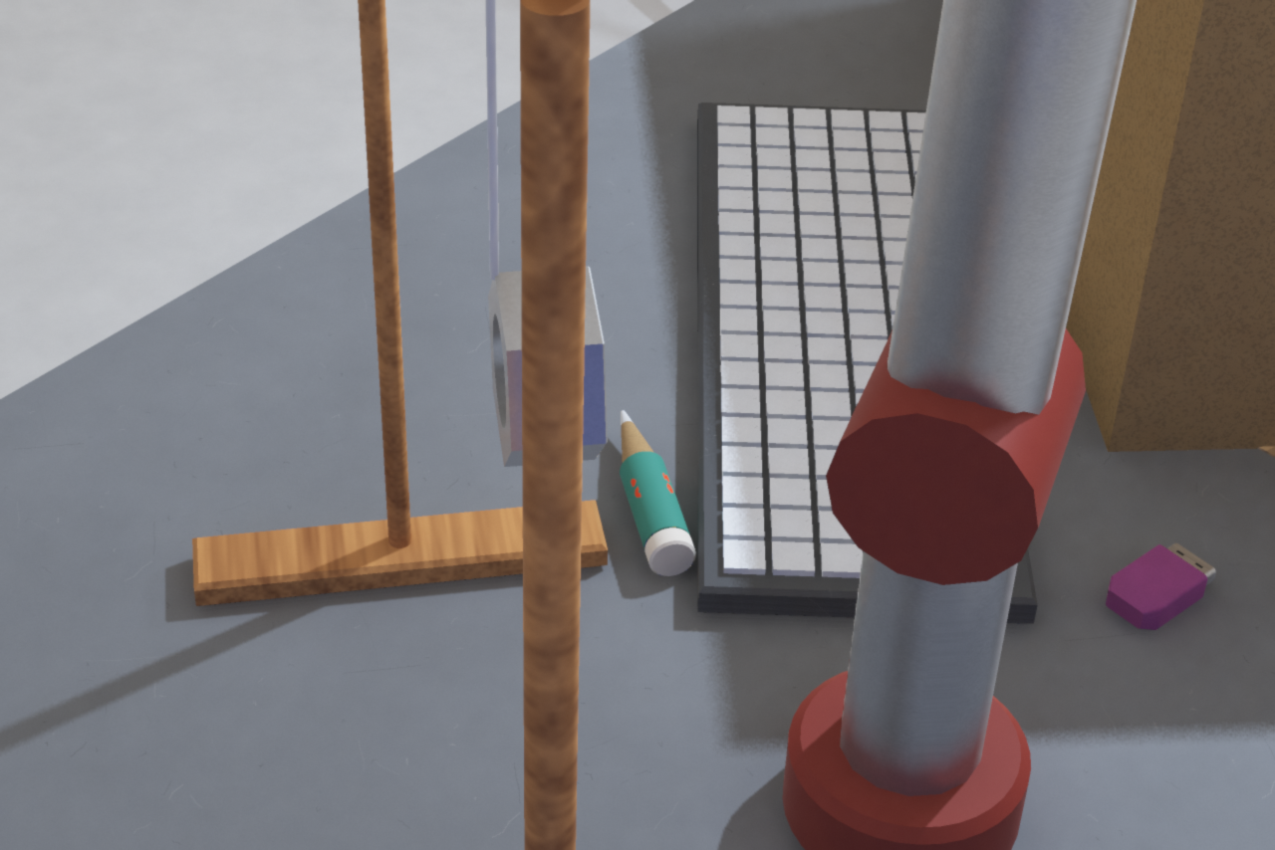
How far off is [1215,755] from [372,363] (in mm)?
395

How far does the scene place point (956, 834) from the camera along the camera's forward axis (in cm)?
74.2

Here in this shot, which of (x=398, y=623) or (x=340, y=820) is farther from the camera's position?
(x=398, y=623)

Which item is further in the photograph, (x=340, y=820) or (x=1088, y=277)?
(x=1088, y=277)

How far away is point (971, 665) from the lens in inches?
28.19

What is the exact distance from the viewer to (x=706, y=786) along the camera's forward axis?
2.618 feet

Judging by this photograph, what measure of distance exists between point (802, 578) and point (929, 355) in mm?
237

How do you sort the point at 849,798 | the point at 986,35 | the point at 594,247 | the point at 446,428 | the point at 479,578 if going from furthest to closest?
the point at 594,247 > the point at 446,428 > the point at 479,578 > the point at 849,798 > the point at 986,35

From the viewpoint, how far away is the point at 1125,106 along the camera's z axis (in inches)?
35.95

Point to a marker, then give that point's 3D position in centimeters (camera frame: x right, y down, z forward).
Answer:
(653, 505), at (0.7, 3.2, 88.6)

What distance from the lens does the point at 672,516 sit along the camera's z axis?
0.882 metres

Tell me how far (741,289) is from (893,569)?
34.3cm

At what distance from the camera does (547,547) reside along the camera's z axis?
1.106ft

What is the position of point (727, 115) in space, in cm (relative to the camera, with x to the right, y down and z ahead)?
(4.5, -15.4, 111.6)

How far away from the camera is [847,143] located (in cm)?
109.9

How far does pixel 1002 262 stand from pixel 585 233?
1.066ft

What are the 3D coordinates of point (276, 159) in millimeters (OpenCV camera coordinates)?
(-355, -261, 2199)

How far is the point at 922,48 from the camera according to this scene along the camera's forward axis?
1.207 meters
